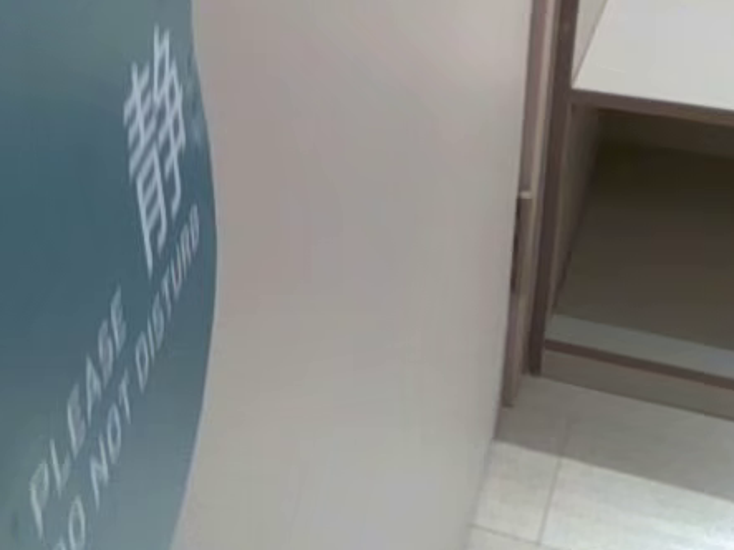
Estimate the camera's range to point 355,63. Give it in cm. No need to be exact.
50 cm
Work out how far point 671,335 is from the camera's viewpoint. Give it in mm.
1399 mm
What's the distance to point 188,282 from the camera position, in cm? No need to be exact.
17 cm
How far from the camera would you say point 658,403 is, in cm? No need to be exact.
137 cm
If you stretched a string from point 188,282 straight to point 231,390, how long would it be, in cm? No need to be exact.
25 cm
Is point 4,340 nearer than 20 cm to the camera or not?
yes
